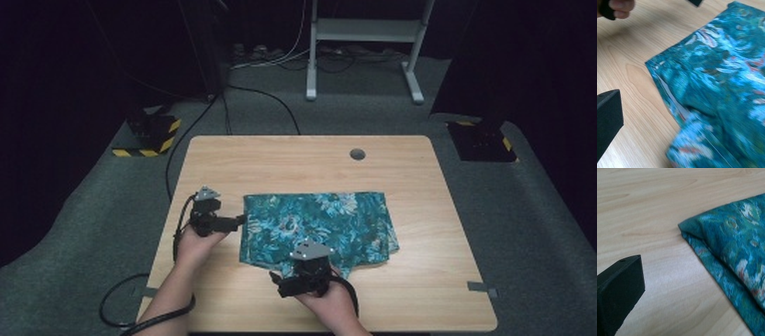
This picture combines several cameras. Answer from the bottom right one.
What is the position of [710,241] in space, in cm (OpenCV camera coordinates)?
(2.9, -1.0, 14.5)

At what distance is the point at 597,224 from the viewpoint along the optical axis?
166mm

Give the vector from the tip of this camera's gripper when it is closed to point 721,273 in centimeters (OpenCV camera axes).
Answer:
(1.5, 1.3, 3.0)

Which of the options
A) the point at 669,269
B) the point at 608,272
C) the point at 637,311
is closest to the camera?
the point at 608,272

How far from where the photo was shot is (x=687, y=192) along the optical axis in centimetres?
20.6

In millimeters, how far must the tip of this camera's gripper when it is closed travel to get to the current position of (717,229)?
43

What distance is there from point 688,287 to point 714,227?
0.06 meters

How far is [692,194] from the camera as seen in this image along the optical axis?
20.6 centimetres

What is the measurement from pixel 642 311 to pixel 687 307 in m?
0.04

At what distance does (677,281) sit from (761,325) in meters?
0.08

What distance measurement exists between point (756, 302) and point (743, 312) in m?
0.02

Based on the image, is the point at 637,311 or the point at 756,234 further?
the point at 756,234

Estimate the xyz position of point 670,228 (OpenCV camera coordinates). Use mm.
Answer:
(-11, -26, 170)

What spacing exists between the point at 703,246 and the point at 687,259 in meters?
0.02

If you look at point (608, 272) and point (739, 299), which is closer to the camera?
point (608, 272)

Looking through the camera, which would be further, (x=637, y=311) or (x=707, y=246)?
(x=707, y=246)

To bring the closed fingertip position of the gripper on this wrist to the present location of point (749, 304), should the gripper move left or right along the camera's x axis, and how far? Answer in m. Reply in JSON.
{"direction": "right", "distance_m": 0.035}

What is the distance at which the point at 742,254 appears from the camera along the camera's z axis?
131 mm

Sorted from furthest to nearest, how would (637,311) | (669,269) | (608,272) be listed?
(669,269) > (637,311) > (608,272)

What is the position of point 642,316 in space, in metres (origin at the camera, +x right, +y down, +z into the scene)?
(-0.029, 0.050, 0.122)

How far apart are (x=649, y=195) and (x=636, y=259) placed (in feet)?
0.45

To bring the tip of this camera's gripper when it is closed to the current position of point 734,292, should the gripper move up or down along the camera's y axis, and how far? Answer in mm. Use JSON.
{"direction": "down", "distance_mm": 29}

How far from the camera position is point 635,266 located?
0.08 meters

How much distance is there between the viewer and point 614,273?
0.07 meters

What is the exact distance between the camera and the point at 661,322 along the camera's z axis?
0.393 feet

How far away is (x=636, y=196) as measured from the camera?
0.19 m

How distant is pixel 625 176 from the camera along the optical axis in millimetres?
211
